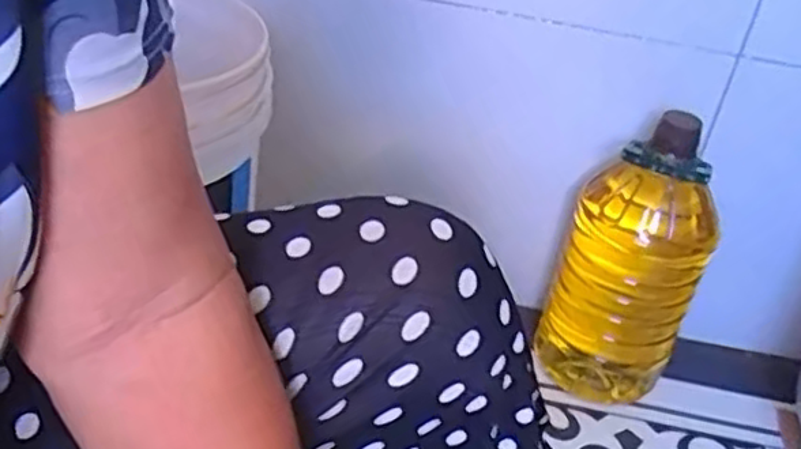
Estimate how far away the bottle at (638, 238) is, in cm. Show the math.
Opposite edges: (691, 113), (576, 395)
Real size ≈ 34.9 cm
Size in pixels = sqrt((691 - 576)^2 + (395 - 113)^2) = 305 px
Focal length ≈ 810 px
Distance = focal length * real size / size in pixels = 810 * 34.9 / 305 = 92.7 cm
